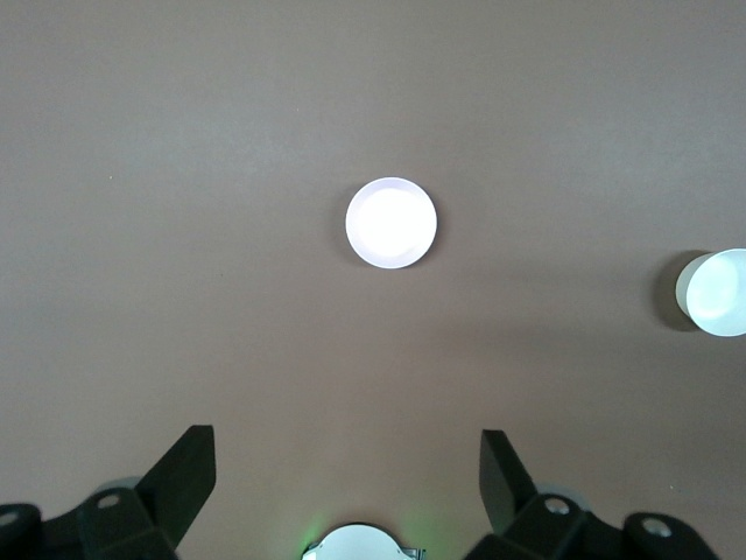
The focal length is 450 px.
Prompt: Hey, how wide's the pink bowl @ [389, 223]?
Response: around 12.4 centimetres

Prompt: Distance of the pink bowl @ [389, 223] relative to the white bowl @ [717, 293]?
Response: around 46.1 centimetres

